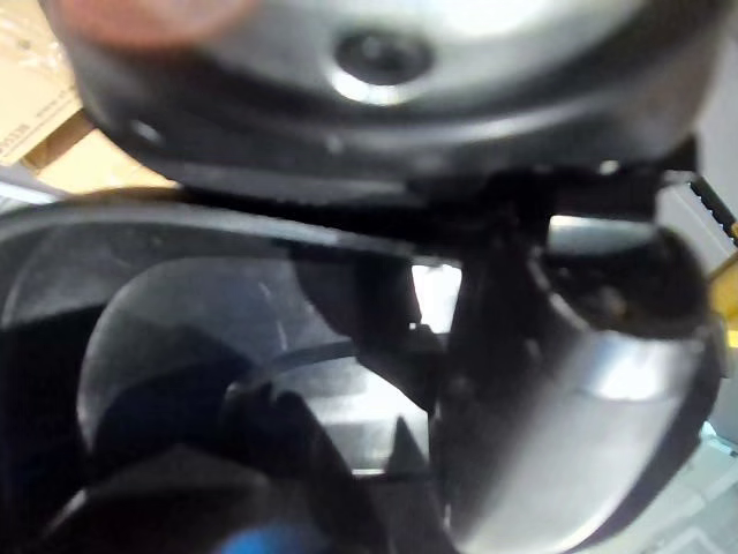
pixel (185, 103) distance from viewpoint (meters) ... 0.057
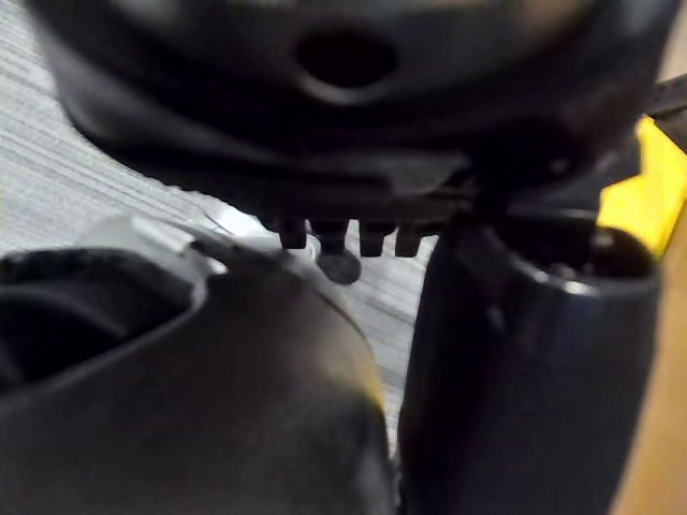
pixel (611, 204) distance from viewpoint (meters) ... 0.515
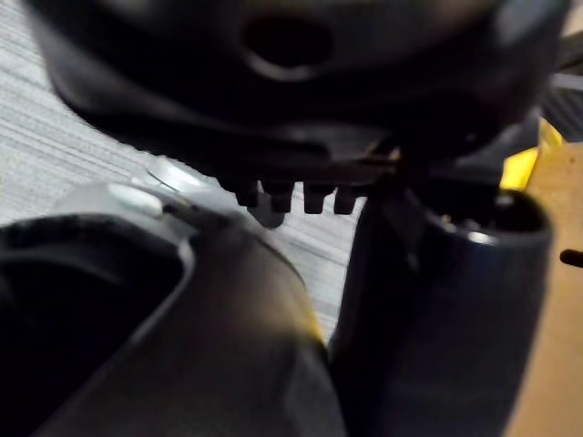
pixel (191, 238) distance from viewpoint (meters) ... 0.118
